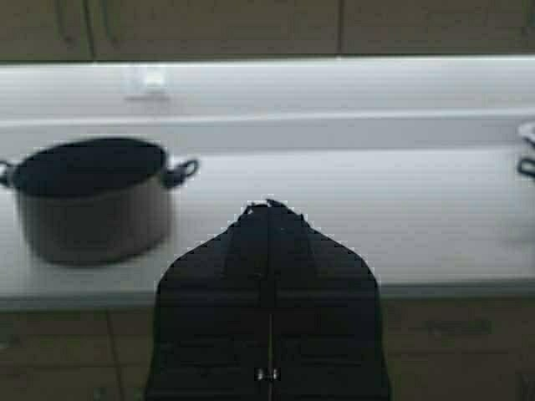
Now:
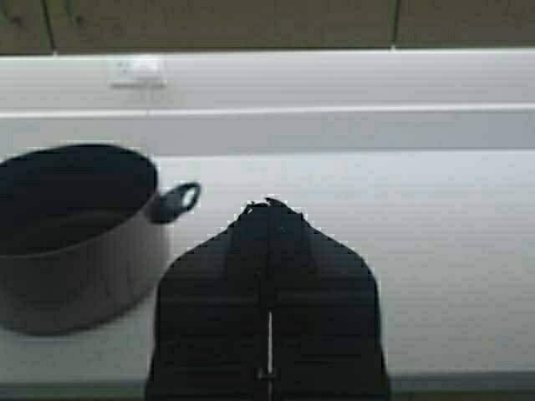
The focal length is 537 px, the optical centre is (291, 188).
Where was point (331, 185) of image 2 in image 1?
[302, 173]
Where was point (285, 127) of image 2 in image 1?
[264, 129]
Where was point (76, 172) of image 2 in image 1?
[105, 157]
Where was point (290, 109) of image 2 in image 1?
[268, 114]
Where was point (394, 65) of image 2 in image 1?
[348, 78]
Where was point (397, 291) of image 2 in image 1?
[351, 238]
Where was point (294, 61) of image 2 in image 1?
[270, 76]
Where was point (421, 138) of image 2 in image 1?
[372, 135]
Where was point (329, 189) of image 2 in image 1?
[300, 175]
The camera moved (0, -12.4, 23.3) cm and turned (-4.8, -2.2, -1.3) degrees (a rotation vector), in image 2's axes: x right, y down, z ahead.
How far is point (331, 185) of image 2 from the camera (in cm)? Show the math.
Match in image 1: (302, 173)
Lens distortion: small
Without the rotation = (302, 173) rotated by (4.8, 2.2, 1.3) degrees = (324, 128)
Disparity in y = 128 − 185 = -57 px
Pixels from centre = 128 − 188 = -60 px
Depth = (focal length × move down − pixels from centre × move ahead) ÷ disparity = (537 × (-12.4) − (-60) × 23.3) ÷ (-57) = (-6658.8 − (-1398)) ÷ (-57) = -5260.8 ÷ (-57) = 92.3 cm
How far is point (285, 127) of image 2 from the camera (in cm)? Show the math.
Match in image 1: (264, 129)
Lens distortion: small
Without the rotation = (264, 129) rotated by (4.8, 2.2, 1.3) degrees = (286, 83)
Disparity in y = 83 − 127 = -44 px
Pixels from centre = 83 − 188 = -105 px
Depth = (focal length × move down − pixels from centre × move ahead) ÷ disparity = (537 × (-12.4) − (-105) × 23.3) ÷ (-44) = (-6658.8 − (-2446.5)) ÷ (-44) = -4212.3 ÷ (-44) = 95.7 cm
